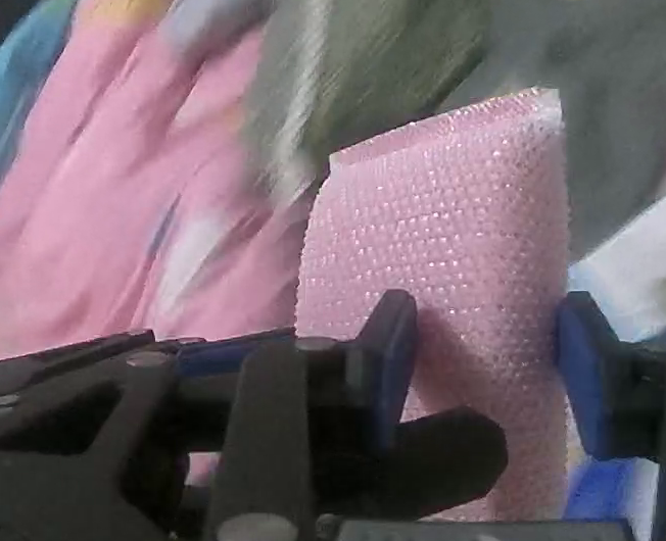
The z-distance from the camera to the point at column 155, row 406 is 0.085m.
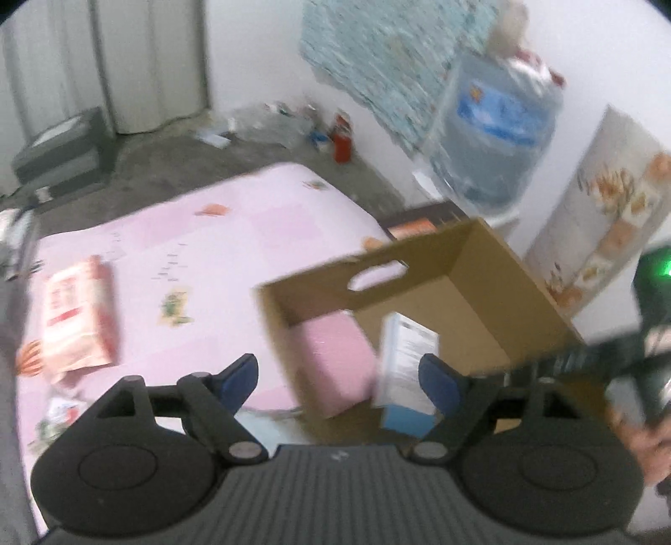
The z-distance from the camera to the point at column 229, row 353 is 0.357m.
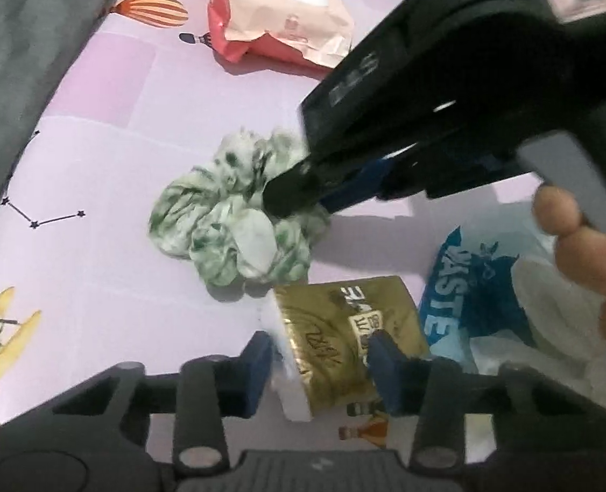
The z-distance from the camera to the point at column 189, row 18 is 0.298m.
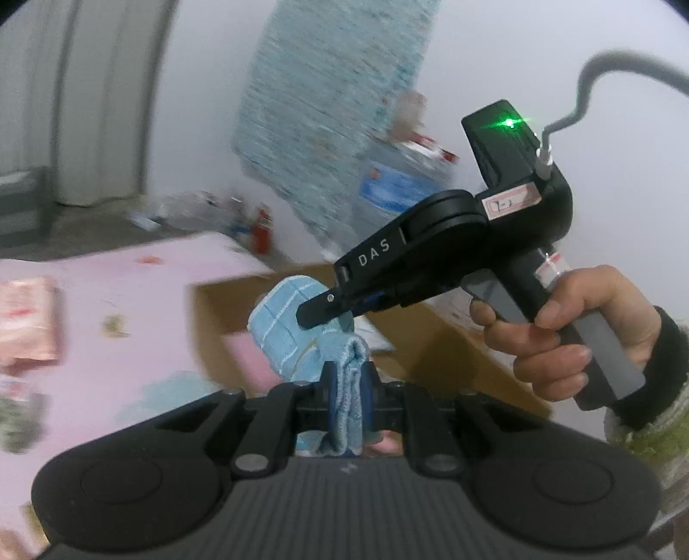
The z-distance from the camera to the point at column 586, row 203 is 0.641m.
